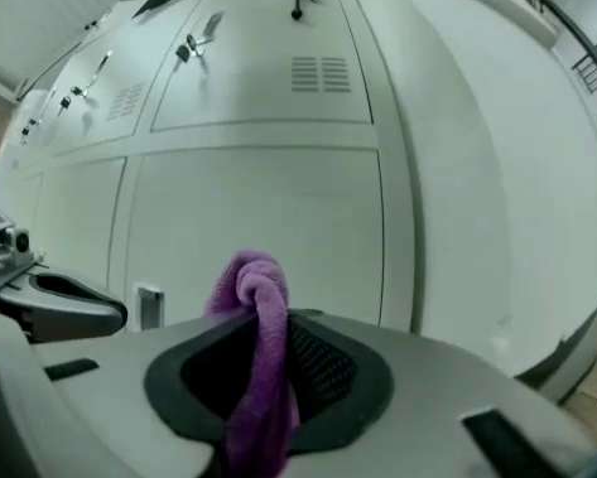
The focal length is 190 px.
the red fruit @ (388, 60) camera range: red fruit not visible
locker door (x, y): (259, 216)
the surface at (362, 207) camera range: 165 millimetres
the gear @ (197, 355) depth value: gear not visible
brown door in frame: false
